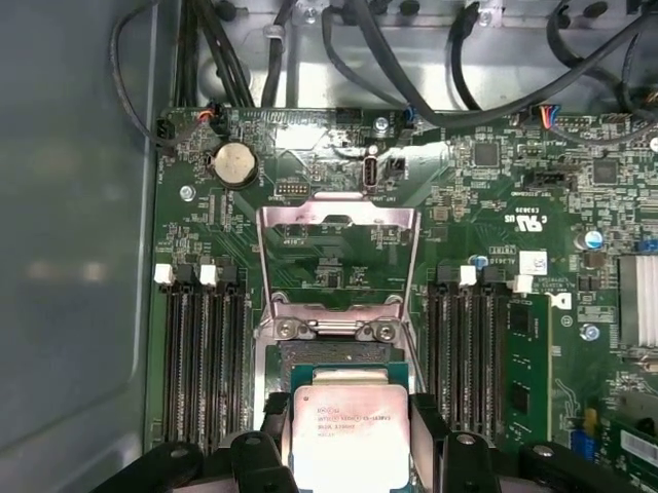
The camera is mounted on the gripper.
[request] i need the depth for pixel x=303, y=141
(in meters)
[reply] 0.201 meters.
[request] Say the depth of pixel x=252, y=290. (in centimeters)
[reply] 19.6 centimeters.
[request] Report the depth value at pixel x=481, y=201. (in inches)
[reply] 7.8 inches.
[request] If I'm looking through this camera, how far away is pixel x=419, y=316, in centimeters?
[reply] 19.3 centimeters.
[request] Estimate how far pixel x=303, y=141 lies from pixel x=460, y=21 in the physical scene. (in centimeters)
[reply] 10.5 centimeters.
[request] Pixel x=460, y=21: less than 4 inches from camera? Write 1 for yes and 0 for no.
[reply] 0
